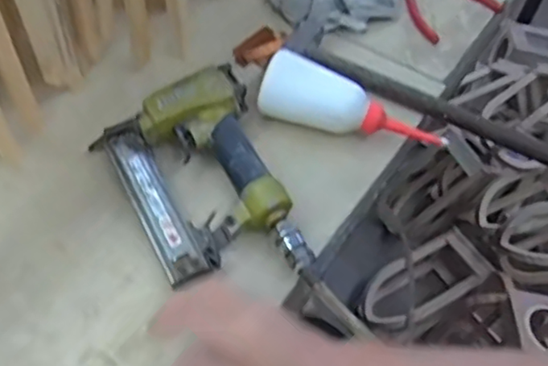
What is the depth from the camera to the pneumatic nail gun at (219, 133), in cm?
53.4
